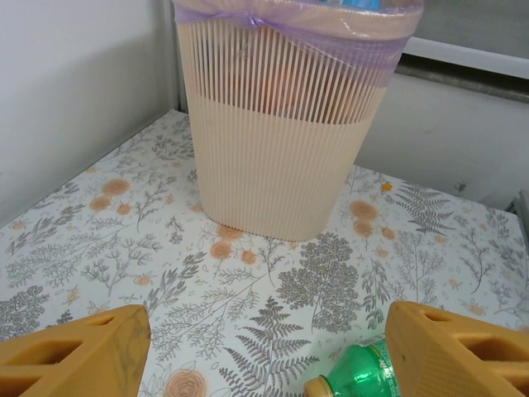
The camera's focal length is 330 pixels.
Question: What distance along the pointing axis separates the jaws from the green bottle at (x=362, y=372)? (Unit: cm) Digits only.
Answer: 12.5

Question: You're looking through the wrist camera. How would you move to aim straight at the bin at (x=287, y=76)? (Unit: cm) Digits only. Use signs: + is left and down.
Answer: -1.9, -4.6

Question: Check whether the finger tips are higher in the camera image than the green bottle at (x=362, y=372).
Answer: yes

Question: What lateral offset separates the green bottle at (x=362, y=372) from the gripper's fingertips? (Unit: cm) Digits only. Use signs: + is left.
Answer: -8.7

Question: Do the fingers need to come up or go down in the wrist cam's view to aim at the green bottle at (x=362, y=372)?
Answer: down

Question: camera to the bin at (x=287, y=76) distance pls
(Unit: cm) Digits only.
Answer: 28.7

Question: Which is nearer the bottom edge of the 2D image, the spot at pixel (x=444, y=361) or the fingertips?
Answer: the spot at pixel (x=444, y=361)

